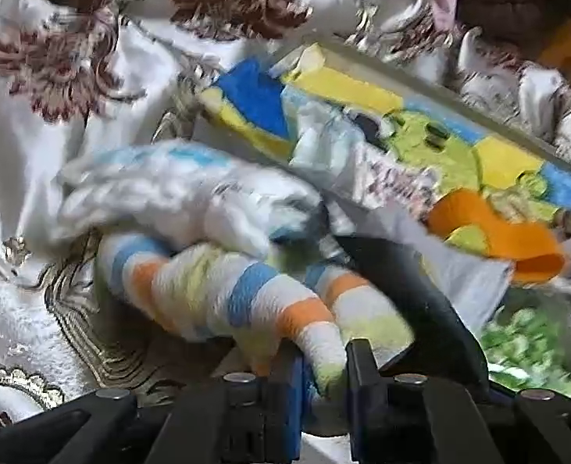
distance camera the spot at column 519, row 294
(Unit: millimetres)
About 335 millimetres.
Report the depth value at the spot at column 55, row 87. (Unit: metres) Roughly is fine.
0.30 metres or so.
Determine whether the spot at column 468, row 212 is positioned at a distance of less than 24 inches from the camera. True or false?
true
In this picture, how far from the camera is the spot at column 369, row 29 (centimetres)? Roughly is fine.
The spot at column 369, row 29 sits about 68 centimetres away.
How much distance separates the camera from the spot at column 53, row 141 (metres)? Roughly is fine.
Somewhere near 0.28 metres.
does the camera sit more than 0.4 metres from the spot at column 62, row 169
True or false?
false
